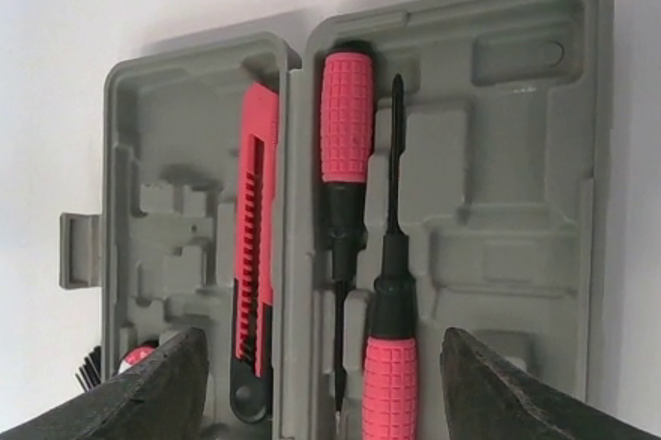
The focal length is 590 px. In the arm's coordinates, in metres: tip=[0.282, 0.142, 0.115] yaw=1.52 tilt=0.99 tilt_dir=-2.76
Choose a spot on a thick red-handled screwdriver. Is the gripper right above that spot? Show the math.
Thick red-handled screwdriver: pixel (391, 347)
Going straight down, the gripper lands at: (455, 307)
Gap right in the image ≈ -0.020 m
Gap up in the image ≈ -0.015 m
Image right, in the arm's axes = (cos(yaw), sin(yaw)) = (cos(1.52), sin(1.52)) = (0.051, 0.999)
Image up, in the arm's axes = (-sin(yaw), cos(yaw)) = (-0.999, 0.051)
Move = gap right × image right + gap up × image up = -0.020 × (0.051, 0.999) + (-0.015) × (-0.999, 0.051) = (0.014, -0.021) m
Goal = tip + move = (0.282, 0.142) + (0.014, -0.021) = (0.296, 0.121) m
Length of the move = √(0.014² + (-0.021)²) = 0.025 m
Lined up (within 0.02 m)? 0.025 ≥ 0.02, so no
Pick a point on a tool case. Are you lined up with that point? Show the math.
Tool case: pixel (504, 66)
Going straight down, the gripper lands at: (455, 307)
Gap right in the image ≈ 0.019 m
Gap up in the image ≈ 0.091 m
Image right, in the arm's axes = (cos(yaw), sin(yaw)) = (cos(1.52), sin(1.52)) = (0.051, 0.999)
Image up, in the arm's axes = (-sin(yaw), cos(yaw)) = (-0.999, 0.051)
Move = gap right × image right + gap up × image up = 0.019 × (0.051, 0.999) + 0.091 × (-0.999, 0.051) = (-0.090, 0.024) m
Goal = tip + move = (0.282, 0.142) + (-0.090, 0.024) = (0.192, 0.166) m
Length of the move = √((-0.090)² + 0.024²) = 0.093 m
Lined up (within 0.02 m)? 0.093 ≥ 0.02, so no
